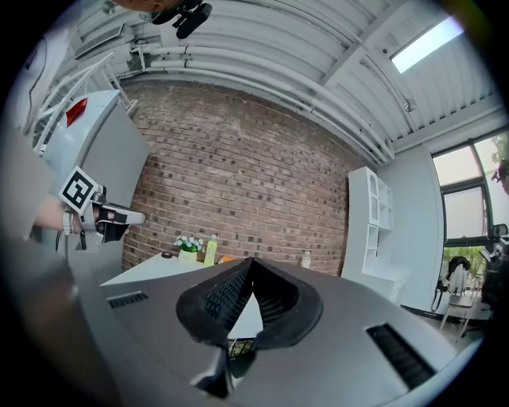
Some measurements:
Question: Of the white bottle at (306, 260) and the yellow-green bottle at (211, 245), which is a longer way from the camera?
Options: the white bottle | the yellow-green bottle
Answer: the white bottle

